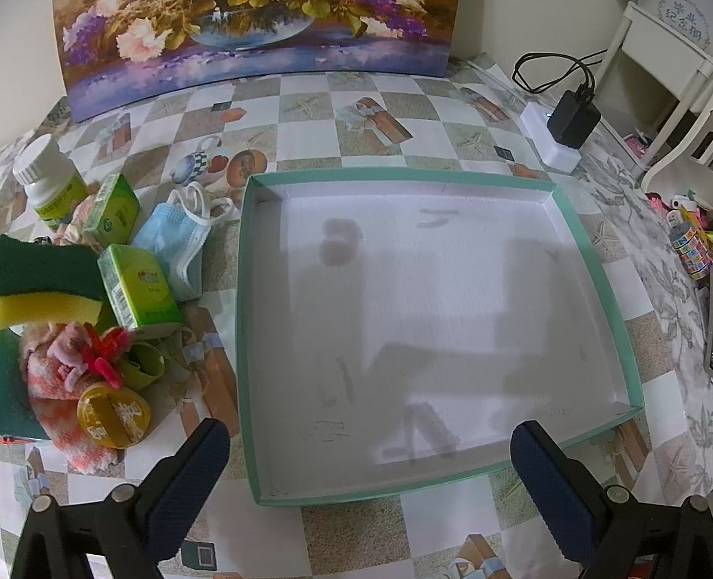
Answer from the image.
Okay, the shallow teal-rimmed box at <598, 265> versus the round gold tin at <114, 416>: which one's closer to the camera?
round gold tin

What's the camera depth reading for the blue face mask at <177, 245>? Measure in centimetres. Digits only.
23.3

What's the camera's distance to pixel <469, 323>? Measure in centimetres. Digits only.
23.8

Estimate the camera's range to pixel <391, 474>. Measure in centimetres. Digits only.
18.5

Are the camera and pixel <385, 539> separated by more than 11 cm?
Yes

